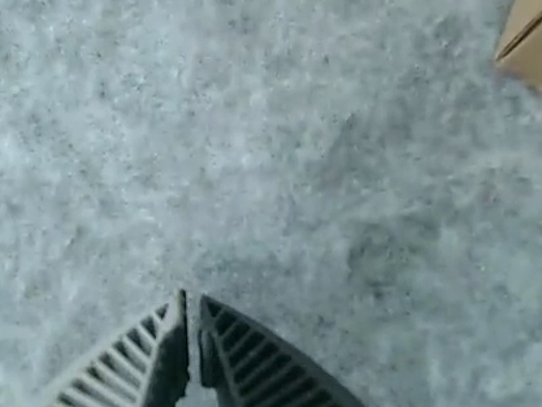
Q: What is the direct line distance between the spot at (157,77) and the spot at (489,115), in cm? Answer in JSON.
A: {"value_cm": 9.3}
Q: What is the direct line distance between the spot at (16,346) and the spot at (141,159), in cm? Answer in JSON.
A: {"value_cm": 5.6}
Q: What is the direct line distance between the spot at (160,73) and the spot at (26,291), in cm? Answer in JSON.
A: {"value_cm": 6.8}
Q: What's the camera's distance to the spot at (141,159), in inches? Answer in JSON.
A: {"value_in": 6.1}
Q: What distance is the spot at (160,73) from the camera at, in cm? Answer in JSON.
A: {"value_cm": 16.2}
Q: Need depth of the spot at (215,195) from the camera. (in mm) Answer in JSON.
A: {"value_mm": 155}
